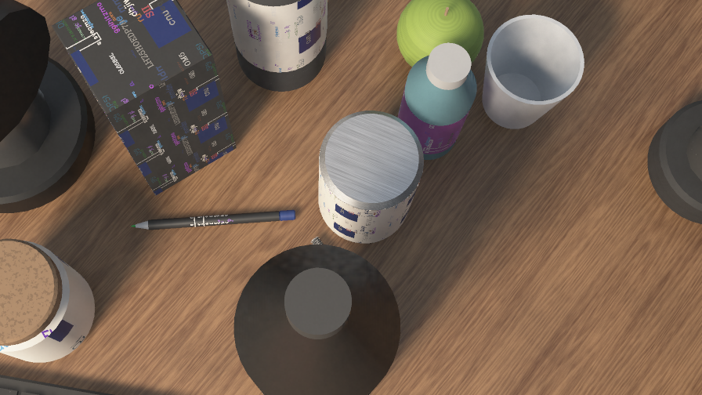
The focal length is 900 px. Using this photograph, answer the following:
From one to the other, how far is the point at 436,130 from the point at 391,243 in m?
0.10

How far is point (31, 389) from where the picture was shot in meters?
0.67

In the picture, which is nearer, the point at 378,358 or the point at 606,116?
the point at 378,358

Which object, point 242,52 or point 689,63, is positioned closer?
point 242,52

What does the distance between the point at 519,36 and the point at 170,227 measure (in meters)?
0.32

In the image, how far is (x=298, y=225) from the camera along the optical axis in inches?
28.71

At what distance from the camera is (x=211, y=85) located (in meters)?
0.61

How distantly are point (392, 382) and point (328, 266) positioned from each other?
27.6 cm

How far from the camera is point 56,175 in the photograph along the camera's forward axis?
0.70m

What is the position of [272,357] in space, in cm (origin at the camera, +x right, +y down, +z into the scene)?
(-3.9, 7.9, 44.3)

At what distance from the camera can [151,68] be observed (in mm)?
565

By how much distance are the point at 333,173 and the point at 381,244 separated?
0.394ft

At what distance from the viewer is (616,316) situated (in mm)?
719

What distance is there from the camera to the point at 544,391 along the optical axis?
700mm

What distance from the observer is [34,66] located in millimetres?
600

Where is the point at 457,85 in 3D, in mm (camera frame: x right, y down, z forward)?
(74, -78, 631)

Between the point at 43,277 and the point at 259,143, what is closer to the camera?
the point at 43,277
